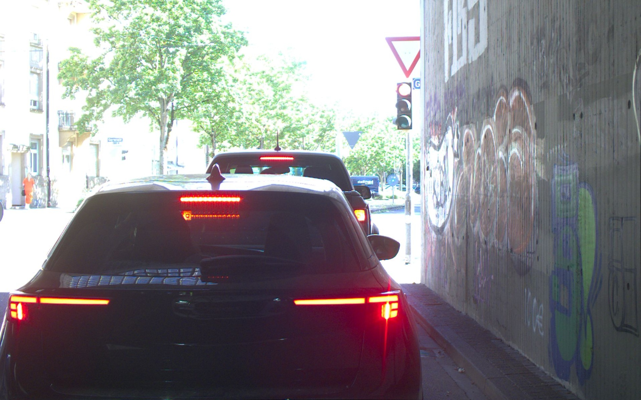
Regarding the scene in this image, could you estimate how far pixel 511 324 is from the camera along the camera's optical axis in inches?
395

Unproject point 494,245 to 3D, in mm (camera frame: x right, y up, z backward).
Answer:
(1671, -472, -10855)

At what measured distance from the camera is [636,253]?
6256 millimetres

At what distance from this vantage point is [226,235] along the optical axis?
480 centimetres

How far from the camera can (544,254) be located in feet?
28.3

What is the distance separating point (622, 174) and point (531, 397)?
183cm

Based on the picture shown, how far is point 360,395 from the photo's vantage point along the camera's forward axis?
14.3 ft

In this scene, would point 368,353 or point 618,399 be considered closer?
point 368,353

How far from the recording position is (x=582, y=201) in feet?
24.7

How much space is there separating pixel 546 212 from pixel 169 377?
4.93 meters

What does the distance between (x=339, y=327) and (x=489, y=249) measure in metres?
6.77

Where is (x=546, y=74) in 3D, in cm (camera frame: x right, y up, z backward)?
(170, 90, -853)

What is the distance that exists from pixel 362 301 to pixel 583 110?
3496mm

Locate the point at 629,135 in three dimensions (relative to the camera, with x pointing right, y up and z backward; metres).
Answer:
(1.76, 0.34, -6.46)

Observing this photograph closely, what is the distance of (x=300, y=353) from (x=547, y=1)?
4.90 meters

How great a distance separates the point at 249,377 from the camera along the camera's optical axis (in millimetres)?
4419

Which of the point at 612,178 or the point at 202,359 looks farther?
the point at 612,178

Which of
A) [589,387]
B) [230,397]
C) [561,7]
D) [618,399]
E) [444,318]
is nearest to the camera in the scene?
[230,397]

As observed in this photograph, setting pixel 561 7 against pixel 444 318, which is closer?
pixel 561 7

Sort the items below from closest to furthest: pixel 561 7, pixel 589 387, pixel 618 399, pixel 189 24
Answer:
pixel 618 399 → pixel 589 387 → pixel 561 7 → pixel 189 24

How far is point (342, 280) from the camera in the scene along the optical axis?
176 inches

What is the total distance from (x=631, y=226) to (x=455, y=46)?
24.5 ft

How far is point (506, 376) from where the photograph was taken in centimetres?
846
